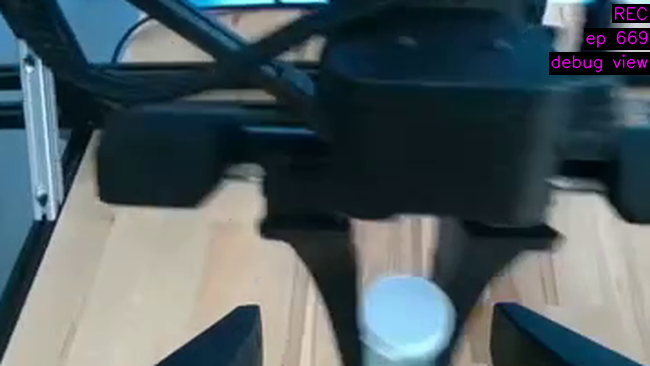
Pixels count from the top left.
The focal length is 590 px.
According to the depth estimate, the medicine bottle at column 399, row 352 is 164 mm from the camera.
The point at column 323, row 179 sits 162 mm from the camera.
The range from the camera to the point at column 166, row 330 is 439 mm.
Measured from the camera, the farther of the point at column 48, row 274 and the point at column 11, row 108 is the point at column 11, row 108.
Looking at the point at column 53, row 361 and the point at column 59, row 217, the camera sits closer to the point at column 53, row 361.
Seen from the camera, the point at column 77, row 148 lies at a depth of 561 mm.
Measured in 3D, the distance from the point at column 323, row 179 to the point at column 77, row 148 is 463 mm.
